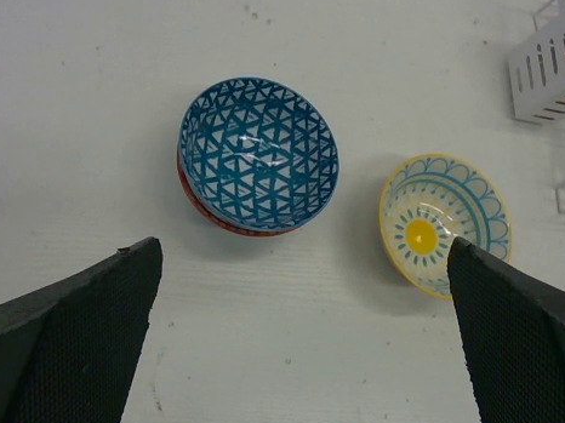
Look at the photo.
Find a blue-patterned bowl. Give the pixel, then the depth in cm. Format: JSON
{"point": [257, 154], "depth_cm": 38}
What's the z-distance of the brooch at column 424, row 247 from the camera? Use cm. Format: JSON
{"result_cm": null}
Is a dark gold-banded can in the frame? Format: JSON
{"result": false}
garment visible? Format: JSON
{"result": false}
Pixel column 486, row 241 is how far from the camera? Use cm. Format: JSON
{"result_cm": 40}
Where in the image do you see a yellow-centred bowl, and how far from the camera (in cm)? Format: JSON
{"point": [445, 222], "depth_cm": 42}
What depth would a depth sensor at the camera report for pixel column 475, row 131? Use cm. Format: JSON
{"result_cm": 47}
